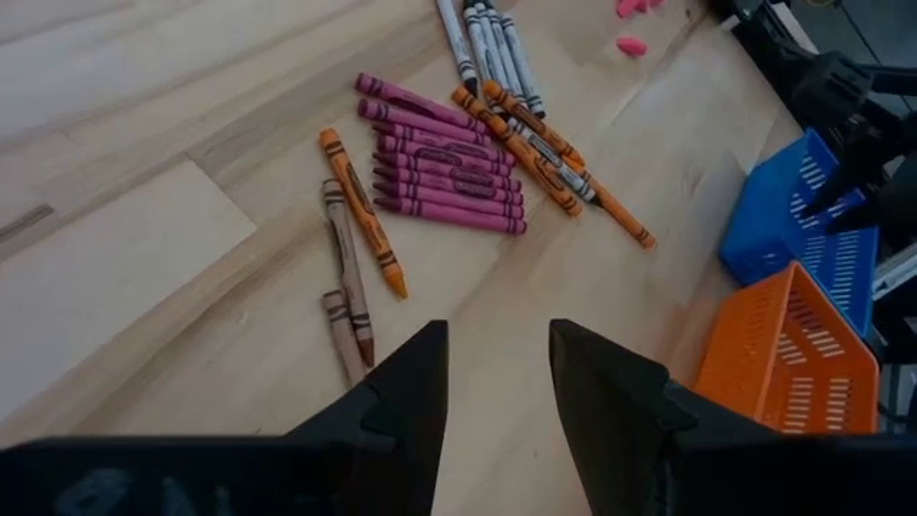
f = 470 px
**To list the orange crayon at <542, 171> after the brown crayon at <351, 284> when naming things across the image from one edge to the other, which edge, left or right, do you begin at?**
Left

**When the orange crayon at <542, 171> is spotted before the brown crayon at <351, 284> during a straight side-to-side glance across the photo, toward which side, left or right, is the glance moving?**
Left

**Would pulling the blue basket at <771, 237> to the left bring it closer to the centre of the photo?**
Yes

